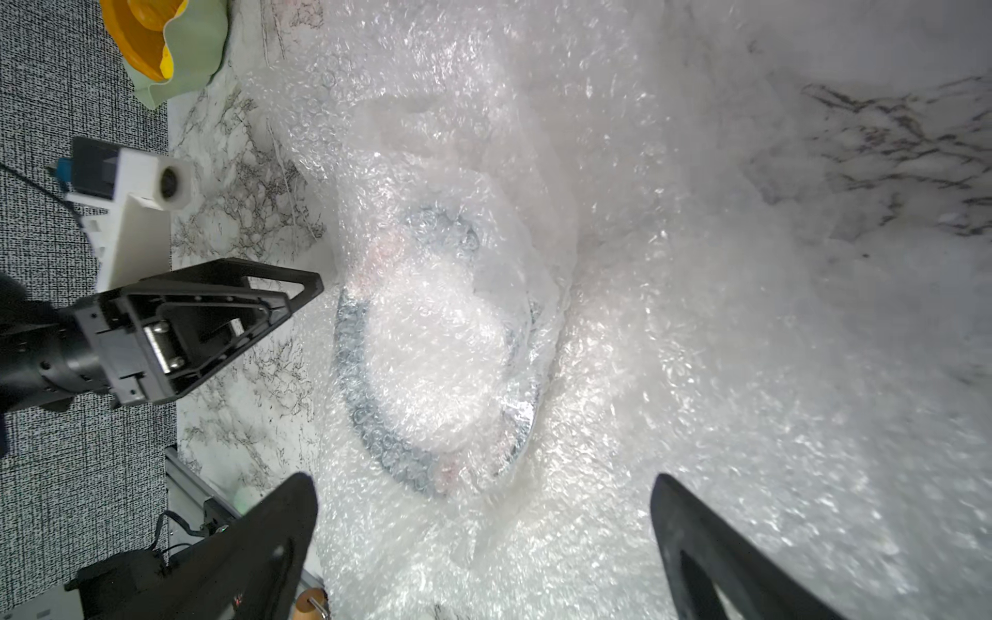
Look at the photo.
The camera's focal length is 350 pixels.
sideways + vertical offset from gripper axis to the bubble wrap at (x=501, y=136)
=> 0.009m to the right, 0.076m up
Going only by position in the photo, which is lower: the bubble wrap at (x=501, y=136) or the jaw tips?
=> the jaw tips
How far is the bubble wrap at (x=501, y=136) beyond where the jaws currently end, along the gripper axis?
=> 0.182m
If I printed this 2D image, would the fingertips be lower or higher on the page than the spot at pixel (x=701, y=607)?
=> higher
